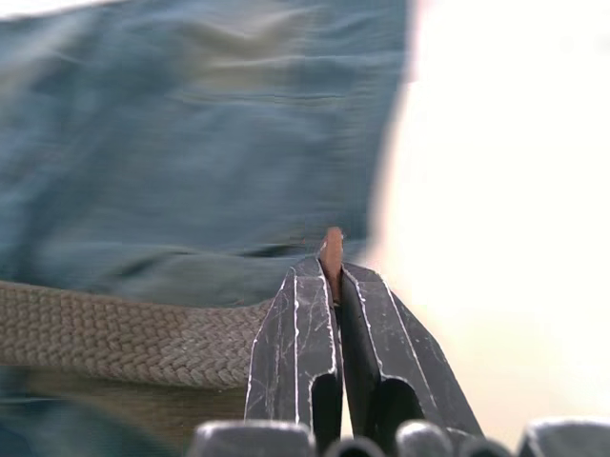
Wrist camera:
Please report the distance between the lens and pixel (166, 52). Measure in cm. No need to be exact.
About 30 centimetres
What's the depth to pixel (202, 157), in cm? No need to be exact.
About 24 centimetres
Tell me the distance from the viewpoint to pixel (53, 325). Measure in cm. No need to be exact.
About 14 centimetres
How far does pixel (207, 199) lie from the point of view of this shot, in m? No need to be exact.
About 0.22 metres
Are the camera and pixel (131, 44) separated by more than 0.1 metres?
Yes
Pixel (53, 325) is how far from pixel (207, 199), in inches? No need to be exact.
About 4 inches
